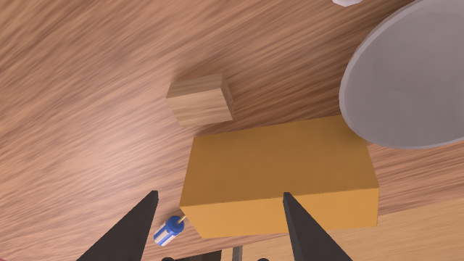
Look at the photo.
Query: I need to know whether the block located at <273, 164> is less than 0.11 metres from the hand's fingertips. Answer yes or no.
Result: yes
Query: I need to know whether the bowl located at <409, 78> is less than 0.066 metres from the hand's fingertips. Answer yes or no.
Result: no
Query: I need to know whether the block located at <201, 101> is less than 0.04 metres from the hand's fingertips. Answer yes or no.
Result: no
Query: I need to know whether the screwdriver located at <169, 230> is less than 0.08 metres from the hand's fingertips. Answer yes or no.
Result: no
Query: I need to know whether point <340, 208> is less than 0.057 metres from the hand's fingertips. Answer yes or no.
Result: no
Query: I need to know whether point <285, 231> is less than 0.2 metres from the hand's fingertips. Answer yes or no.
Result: yes
